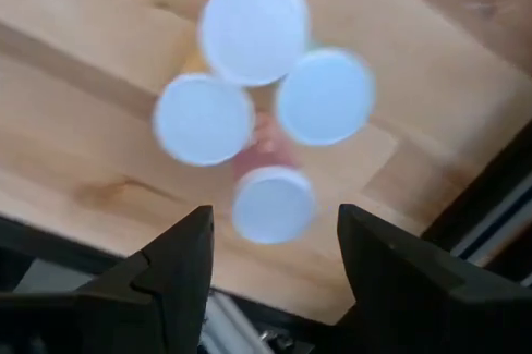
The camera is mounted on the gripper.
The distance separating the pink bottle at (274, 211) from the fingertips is 0.5 centimetres.
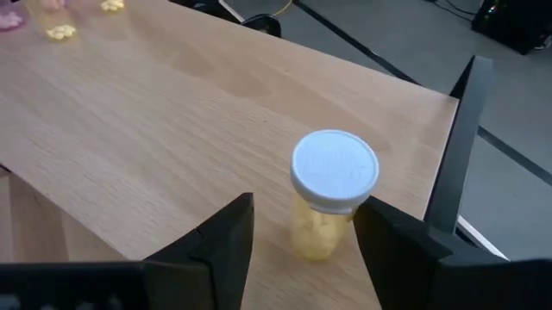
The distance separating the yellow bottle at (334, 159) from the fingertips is 2.9 centimetres.
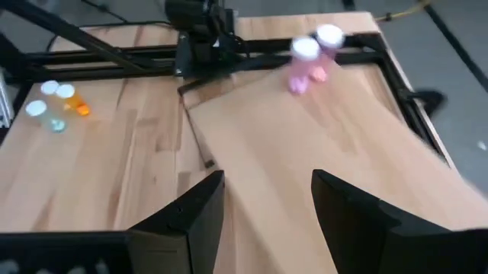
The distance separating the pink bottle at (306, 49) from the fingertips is 17.6 centimetres.
